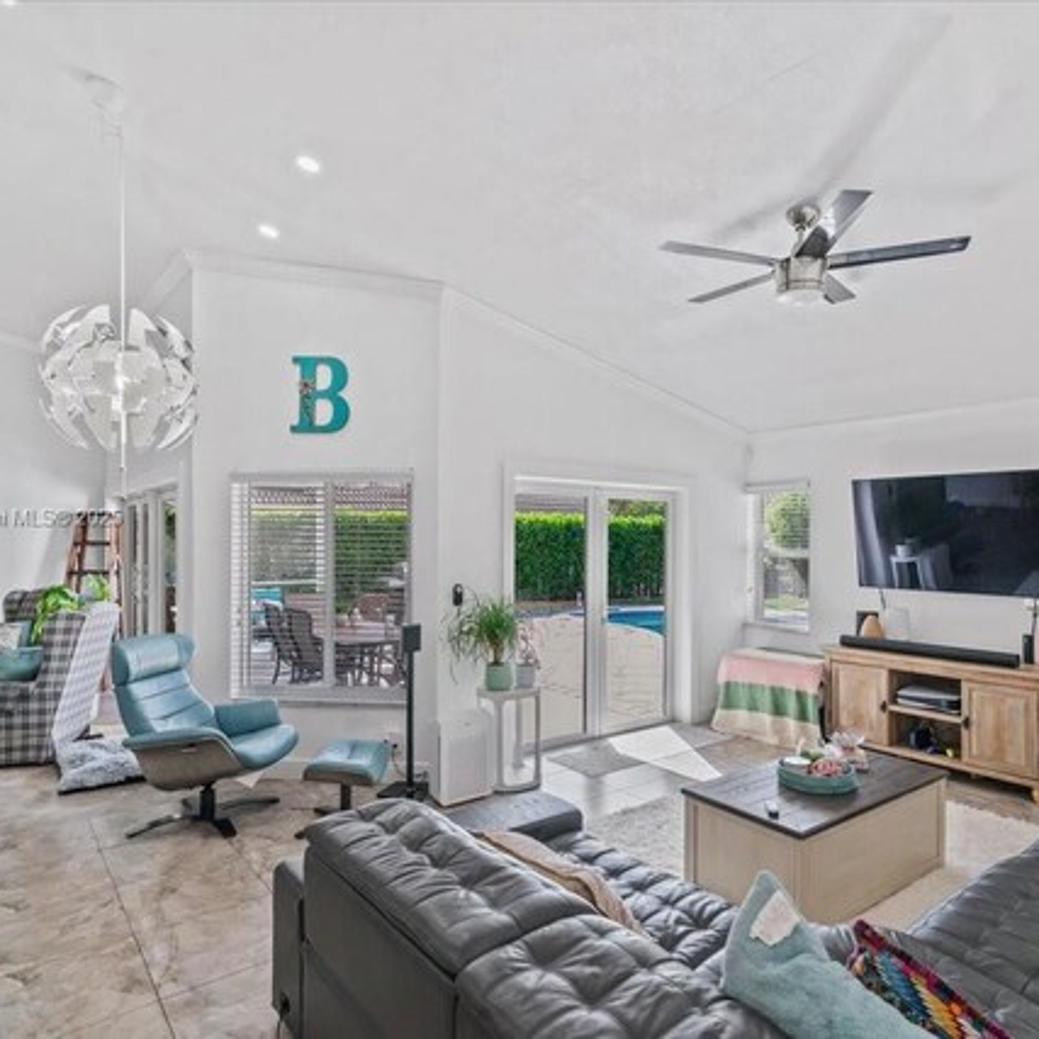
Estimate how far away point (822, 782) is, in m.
3.193
